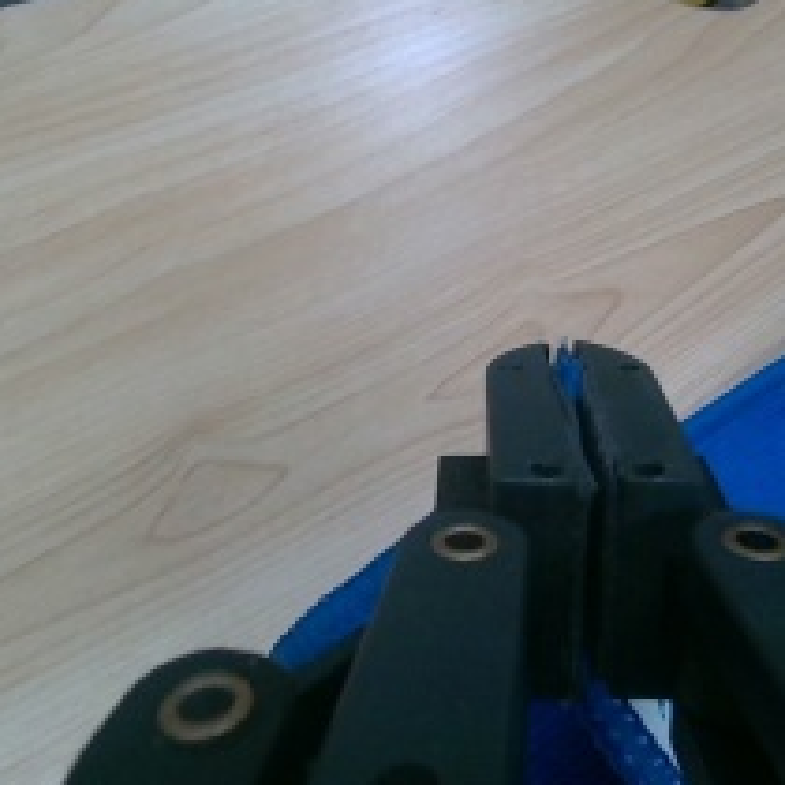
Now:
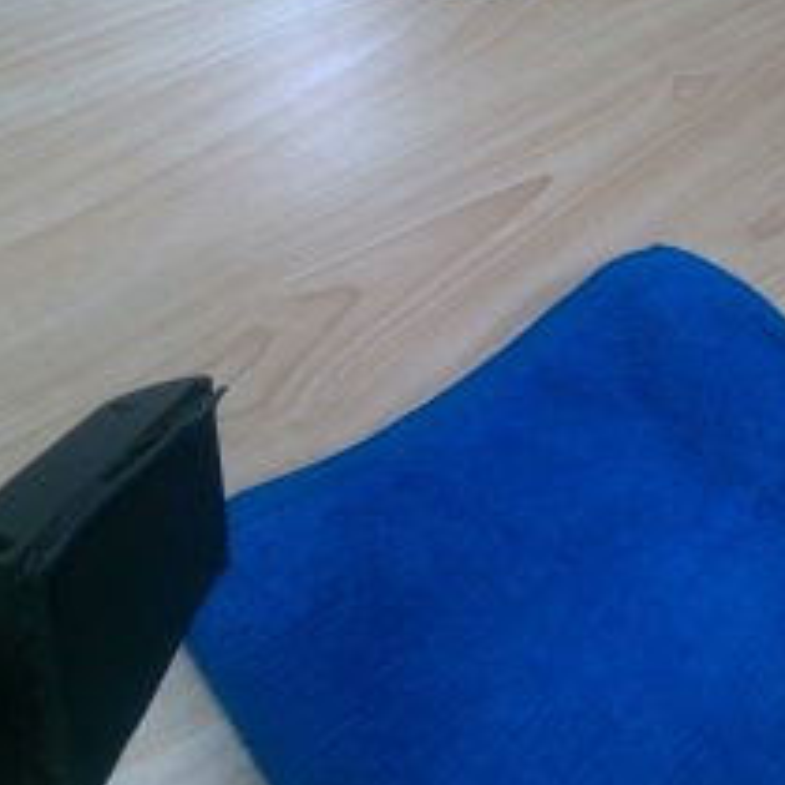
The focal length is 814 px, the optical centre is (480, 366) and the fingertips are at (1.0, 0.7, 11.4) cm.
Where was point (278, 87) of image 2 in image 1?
[531, 89]
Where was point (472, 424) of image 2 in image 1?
[753, 425]
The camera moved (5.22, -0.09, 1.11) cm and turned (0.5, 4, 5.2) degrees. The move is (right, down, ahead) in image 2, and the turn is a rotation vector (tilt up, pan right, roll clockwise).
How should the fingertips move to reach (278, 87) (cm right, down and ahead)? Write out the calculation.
In image 1: (531, 89)
Lens distortion: small
Without the rotation = (531, 89) rotated by (-0.5, -4, -5.2) degrees = (449, 96)
Disparity in x = 449 - 278 = 171 px
Pixels from centre = 449 - 480 = -31 px
Depth = (focal length × move right - pixels from centre × move ahead) / disparity = (814 × 5.22 - (-31) × 1.11) / 171 = (4249.08 - (-34.41)) / 171 = 4283.49 / 171 = 25.0 cm
Right of the camera = (x - centre x) × depth / focal length = (278 - 480) × 25.0 / 814 = -6.2 cm
Down from the camera = (y - centre y) × depth / focal length = (87 - 366) × 25.0 / 814 = -8.6 cm
Offset = (right, down, depth) - fingertips = (-6.2, -8.6, 25.0) - (1.0, 0.7, 11.4) = (-7.2, -9.3, 13.6) cm
Is that point where the fingertips would close? no
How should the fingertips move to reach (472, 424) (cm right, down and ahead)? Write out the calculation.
In image 1: (753, 425)
Lens distortion: small
Without the rotation = (753, 425) rotated by (-0.5, -4, -5.2) degrees = (696, 409)
Disparity in x = 696 - 472 = 224 px
Pixels from centre = 696 - 480 = 216 px
Depth = (focal length × move right - pixels from centre × move ahead) / disparity = (814 × 5.22 - 216 × 1.11) / 224 = (4249.08 - 239.76) / 224 = 4009.32 / 224 = 17.9 cm
Right of the camera = (x - centre x) × depth / focal length = (472 - 480) × 17.9 / 814 = -0.2 cm
Down from the camera = (y - centre y) × depth / focal length = (424 - 366) × 17.9 / 814 = 1.3 cm
Offset = (right, down, depth) - fingertips = (-0.2, 1.3, 17.9) - (1.0, 0.7, 11.4) = (-1.2, 0.6, 6.5) cm
Is that point where the fingertips would close? no
